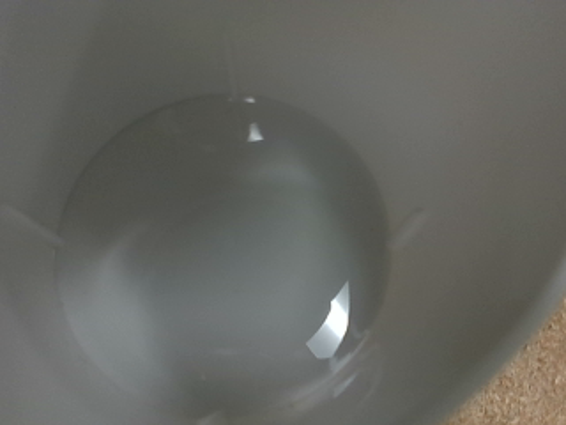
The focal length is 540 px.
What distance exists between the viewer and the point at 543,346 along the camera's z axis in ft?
0.54

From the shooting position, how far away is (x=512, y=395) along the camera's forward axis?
16.1 cm
